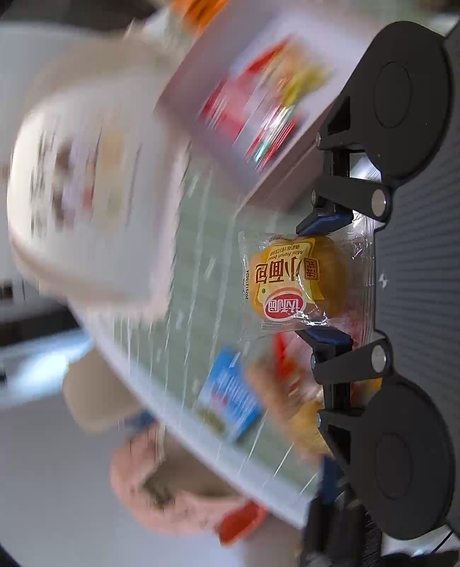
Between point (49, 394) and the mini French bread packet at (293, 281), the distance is 285.4 centimeters.
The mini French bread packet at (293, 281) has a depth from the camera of 12.2 centimeters.
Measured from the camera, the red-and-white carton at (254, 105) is 24.5 centimeters away.
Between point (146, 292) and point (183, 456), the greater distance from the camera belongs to point (183, 456).
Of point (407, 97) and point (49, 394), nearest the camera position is point (407, 97).
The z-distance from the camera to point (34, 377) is 205.3 centimeters.
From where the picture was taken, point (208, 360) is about 36.1 centimeters away.
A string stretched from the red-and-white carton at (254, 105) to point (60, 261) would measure 34.9 centimeters.
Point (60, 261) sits 33.9 centimeters from the camera.
